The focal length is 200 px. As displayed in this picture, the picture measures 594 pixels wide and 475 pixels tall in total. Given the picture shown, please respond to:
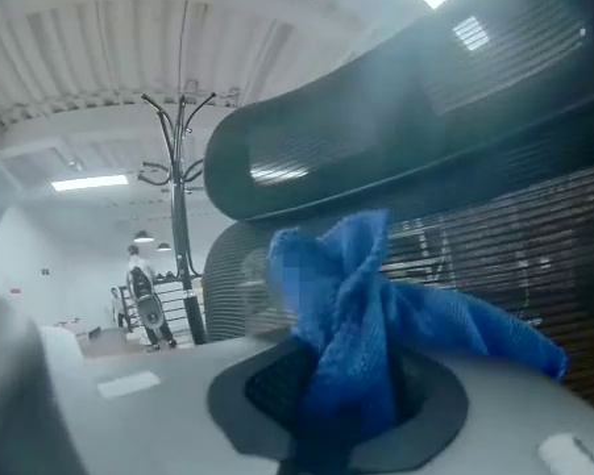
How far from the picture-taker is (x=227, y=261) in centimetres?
23.9

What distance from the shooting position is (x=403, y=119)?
0.298 ft

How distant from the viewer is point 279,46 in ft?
4.786

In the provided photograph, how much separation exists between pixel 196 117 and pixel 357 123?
2756 millimetres

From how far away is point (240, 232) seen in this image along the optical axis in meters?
0.229

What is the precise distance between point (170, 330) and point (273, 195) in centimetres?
391.4

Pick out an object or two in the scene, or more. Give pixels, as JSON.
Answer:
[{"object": "blue cloth", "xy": [360, 312]}, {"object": "curved headrest", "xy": [445, 91]}]

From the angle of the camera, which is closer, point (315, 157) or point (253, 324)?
point (315, 157)

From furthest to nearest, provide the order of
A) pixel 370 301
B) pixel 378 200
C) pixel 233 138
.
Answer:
pixel 233 138, pixel 378 200, pixel 370 301

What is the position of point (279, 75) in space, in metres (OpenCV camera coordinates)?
(-0.272, -1.779, 1.843)

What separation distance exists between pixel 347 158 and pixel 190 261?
68.0 centimetres

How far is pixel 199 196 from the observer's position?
14.286 feet

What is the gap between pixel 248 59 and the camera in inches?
62.37

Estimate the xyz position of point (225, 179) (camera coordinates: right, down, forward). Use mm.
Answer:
(-71, -56, 192)

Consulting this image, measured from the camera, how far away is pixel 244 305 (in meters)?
0.209

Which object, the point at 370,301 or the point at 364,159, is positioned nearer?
the point at 370,301

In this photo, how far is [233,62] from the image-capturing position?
5.237 feet
